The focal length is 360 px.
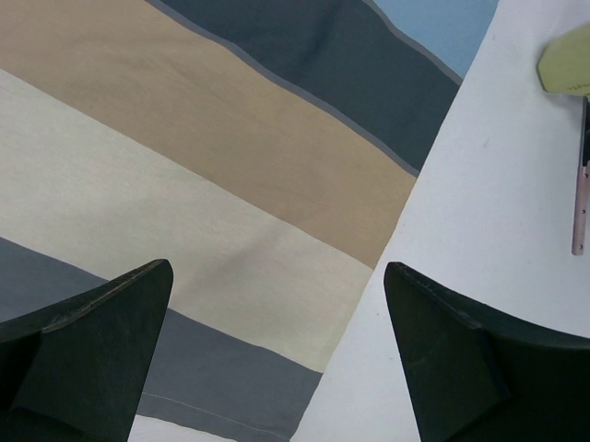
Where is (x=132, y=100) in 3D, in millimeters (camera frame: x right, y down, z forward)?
(-124, -99, 279)

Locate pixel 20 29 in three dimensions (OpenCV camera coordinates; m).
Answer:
(-0.193, -0.142, 0.255)

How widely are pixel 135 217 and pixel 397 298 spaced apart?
231mm

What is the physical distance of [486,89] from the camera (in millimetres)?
395

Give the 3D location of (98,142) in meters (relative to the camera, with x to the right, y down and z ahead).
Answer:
(-0.149, -0.066, 0.277)

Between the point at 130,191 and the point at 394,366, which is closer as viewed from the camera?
the point at 130,191

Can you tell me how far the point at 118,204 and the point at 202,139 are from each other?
0.09 m

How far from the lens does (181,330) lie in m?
0.31

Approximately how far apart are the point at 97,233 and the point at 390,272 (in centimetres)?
23.8

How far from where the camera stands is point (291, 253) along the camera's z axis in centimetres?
33.0

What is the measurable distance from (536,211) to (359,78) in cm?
28.1

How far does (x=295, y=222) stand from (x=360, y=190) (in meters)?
0.07

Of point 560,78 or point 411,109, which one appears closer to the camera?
point 411,109

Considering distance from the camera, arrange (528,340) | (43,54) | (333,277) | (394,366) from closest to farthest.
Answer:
1. (528,340)
2. (43,54)
3. (333,277)
4. (394,366)

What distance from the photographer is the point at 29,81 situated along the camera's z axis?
25.9cm

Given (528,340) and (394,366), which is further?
(394,366)

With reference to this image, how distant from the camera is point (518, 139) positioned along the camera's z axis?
1.368ft

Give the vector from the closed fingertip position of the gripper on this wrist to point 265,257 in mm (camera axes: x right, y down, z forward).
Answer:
(-18, 10, 174)

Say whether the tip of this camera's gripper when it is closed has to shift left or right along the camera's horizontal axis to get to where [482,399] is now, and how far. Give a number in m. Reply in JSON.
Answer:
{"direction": "right", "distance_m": 0.045}

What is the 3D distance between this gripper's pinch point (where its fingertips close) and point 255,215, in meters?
0.17

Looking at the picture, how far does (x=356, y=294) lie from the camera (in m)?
0.35

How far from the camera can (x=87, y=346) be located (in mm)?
89

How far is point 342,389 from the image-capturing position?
369 millimetres

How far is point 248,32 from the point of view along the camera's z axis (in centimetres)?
30.4

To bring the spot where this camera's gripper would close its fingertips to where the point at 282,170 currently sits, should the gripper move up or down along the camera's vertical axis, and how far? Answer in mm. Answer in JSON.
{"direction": "up", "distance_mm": 67}

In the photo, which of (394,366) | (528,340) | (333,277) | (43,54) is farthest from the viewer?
(394,366)
